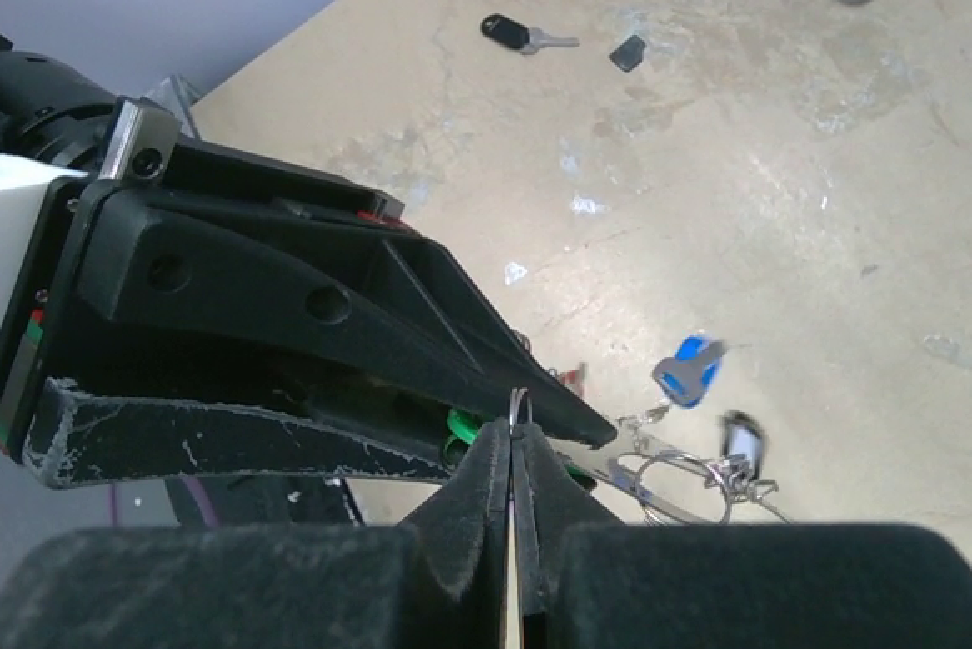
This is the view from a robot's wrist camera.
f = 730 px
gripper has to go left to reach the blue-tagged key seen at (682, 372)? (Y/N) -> N
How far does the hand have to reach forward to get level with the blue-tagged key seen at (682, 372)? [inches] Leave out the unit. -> 7.8
